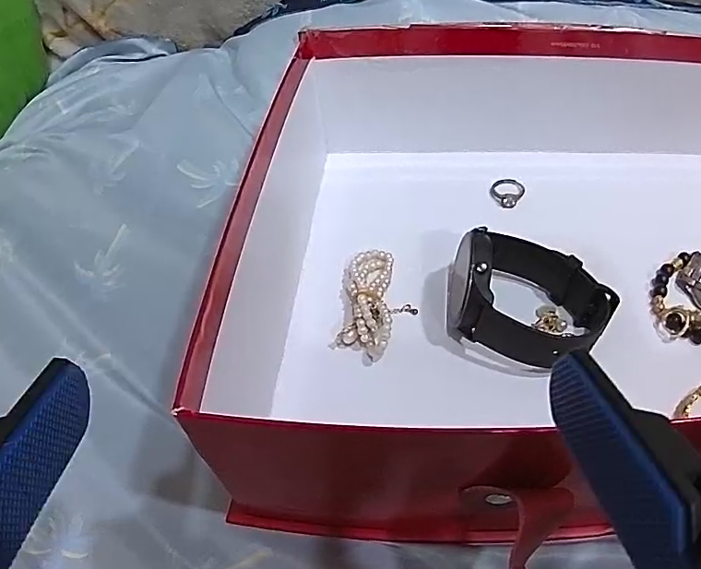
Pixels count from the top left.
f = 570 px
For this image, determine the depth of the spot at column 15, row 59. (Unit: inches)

17.5 inches

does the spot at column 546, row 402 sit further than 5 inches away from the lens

Yes

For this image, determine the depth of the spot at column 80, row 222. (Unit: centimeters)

34.3 centimeters

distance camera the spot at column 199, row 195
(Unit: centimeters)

35.3 centimeters

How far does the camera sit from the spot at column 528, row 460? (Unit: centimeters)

15.0 centimeters

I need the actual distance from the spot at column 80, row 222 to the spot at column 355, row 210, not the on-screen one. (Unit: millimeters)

181 millimeters

